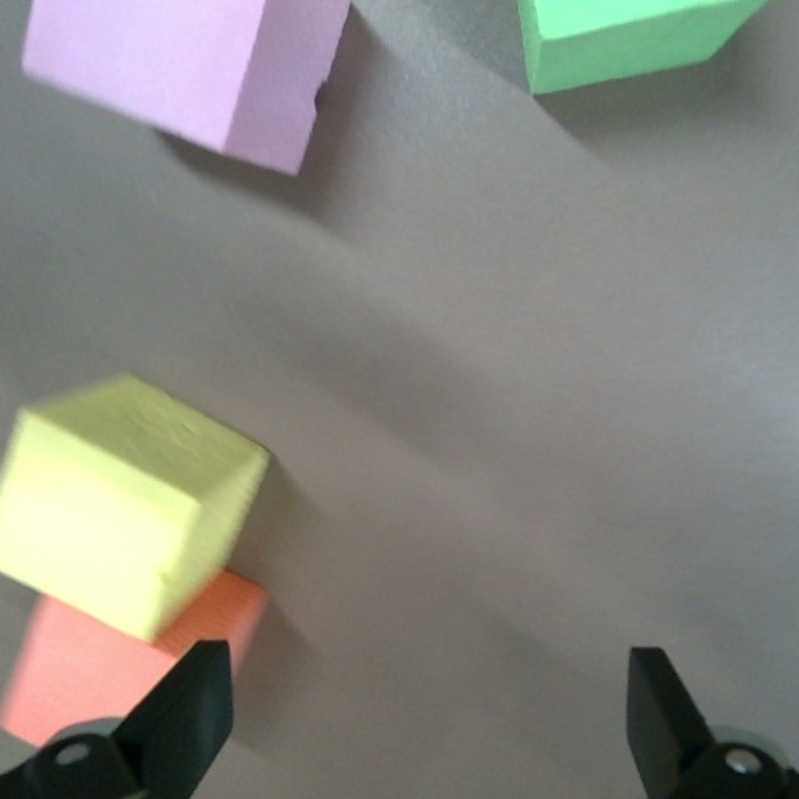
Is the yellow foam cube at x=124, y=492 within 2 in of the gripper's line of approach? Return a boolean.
False
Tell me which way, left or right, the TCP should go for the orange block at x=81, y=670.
left
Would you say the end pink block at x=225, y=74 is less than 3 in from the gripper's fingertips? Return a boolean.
False
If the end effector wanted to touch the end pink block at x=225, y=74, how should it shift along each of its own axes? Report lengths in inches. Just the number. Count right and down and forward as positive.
-2, -6, 1
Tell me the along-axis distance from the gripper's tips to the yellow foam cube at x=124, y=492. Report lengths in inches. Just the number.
2
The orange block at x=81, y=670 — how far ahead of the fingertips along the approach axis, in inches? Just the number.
3
